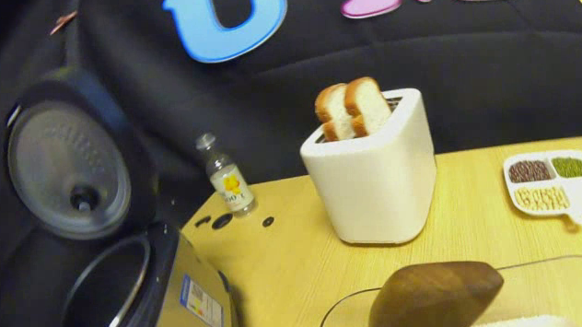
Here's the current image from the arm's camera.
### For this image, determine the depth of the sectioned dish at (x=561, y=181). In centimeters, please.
27.8 cm from the camera.

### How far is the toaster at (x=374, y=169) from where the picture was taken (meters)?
Close to 0.297 m.

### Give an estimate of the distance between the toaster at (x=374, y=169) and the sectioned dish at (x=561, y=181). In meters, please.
The distance is about 0.276 m.

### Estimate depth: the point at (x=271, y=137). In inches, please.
Its depth is about 28.2 in.

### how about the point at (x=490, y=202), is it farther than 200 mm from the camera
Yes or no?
Yes

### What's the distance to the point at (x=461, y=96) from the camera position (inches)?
The point at (x=461, y=96) sits about 20.6 in away.

